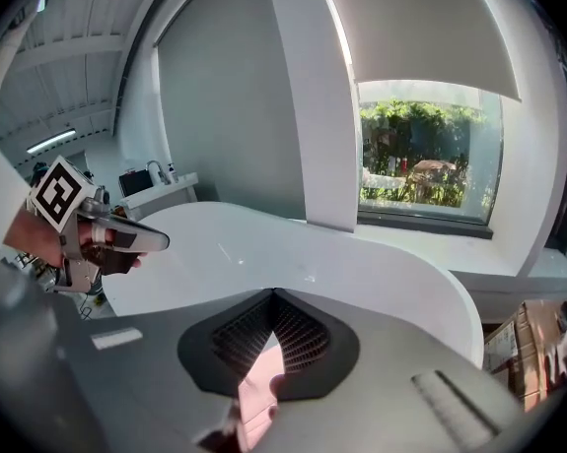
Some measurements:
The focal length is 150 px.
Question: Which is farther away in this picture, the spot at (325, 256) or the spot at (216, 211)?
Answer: spot at (216, 211)

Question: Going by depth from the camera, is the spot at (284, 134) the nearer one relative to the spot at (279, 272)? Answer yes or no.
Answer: Yes.

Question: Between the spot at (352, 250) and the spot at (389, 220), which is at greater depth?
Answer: spot at (389, 220)

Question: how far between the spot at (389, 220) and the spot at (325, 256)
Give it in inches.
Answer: 16.9

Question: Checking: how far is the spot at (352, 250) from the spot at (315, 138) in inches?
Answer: 17.2

